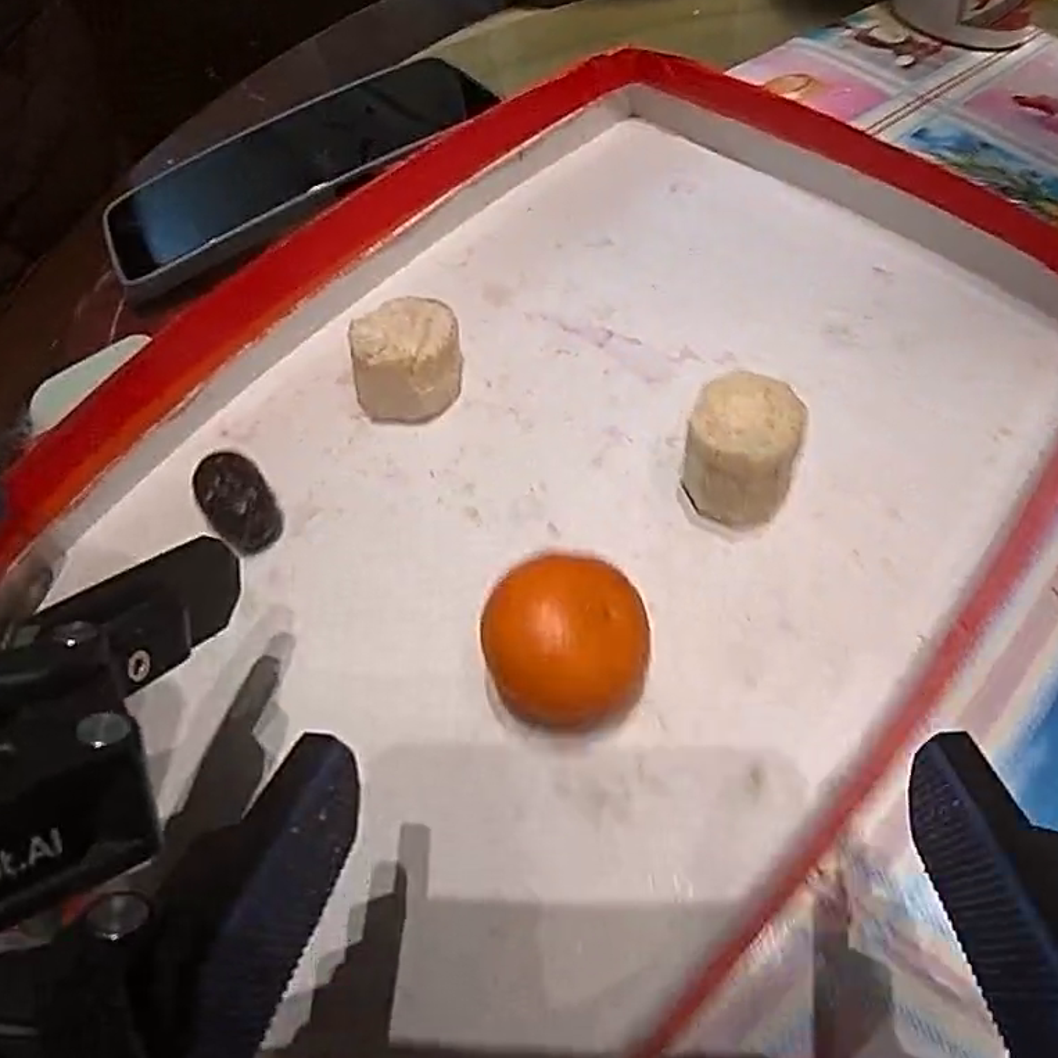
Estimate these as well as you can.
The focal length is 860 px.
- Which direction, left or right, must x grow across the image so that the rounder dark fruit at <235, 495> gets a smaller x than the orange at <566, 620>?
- right
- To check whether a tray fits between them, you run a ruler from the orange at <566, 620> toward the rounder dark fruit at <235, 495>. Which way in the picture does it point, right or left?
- left
